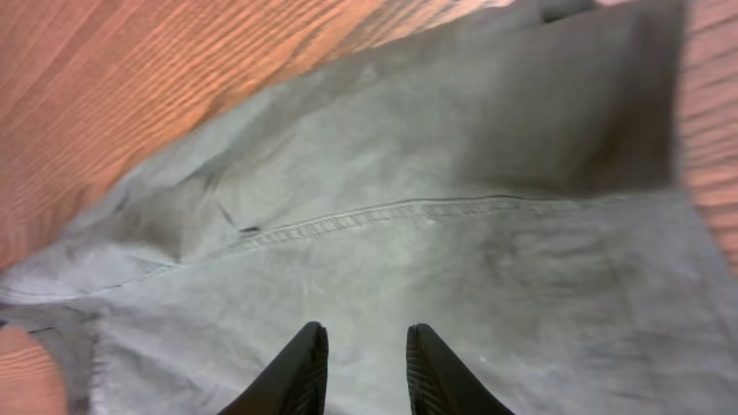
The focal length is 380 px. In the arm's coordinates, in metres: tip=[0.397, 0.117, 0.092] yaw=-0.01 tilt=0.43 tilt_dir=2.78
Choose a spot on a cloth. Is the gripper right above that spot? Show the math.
Cloth: at (436, 186)
Going straight down, the gripper lands at: (447, 224)
Error right in the picture ≈ -0.006 m
Error up in the picture ≈ 0.019 m
Picture right, in the arm's axes = (cos(yaw), sin(yaw)) = (cos(-0.01), sin(-0.01)) = (1.000, -0.010)
Picture up, in the arm's axes = (-sin(yaw), cos(yaw)) = (0.010, 1.000)
Move = error right × picture right + error up × picture up = -0.006 × (1.000, -0.010) + 0.019 × (0.010, 1.000) = (-0.006, 0.019) m
Goal = tip + move = (0.397, 0.117) + (-0.006, 0.019) = (0.391, 0.136) m
Length of the move = √((-0.006)² + 0.019²) = 0.01992 m
Lined up (within 0.02 m)? 0.01992 < 0.02, so yes
